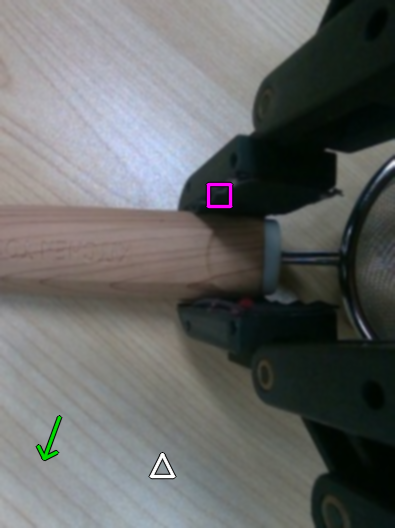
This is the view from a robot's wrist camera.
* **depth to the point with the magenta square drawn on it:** 7.7 centimeters
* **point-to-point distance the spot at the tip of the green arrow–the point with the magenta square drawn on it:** 8.7 centimeters
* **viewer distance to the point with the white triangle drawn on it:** 9.9 centimeters
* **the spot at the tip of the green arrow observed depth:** 9.7 centimeters
